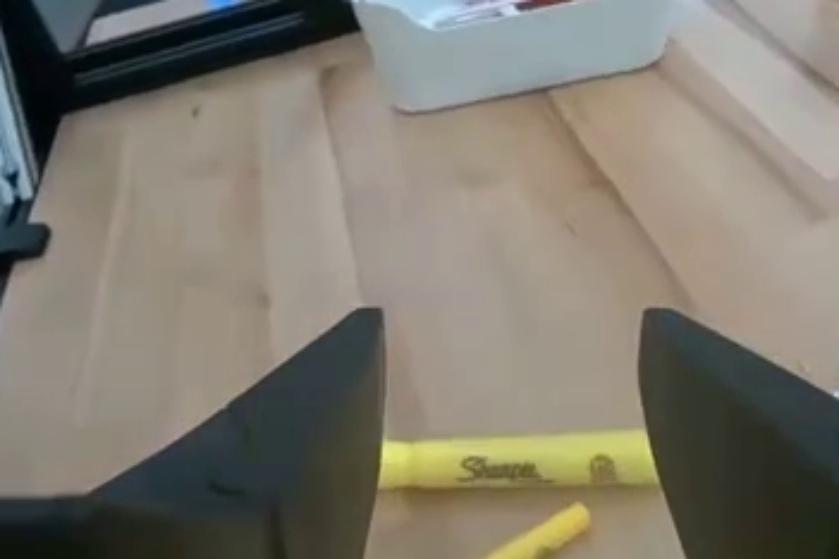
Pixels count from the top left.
Q1. What's the camera's distance to the yellow markers seen at 510,469 (cm)? Leave out the unit.
A1. 27.2

Q2. camera image wise should i go up or down to be aiming at the yellow markers seen at 510,469
A2. down

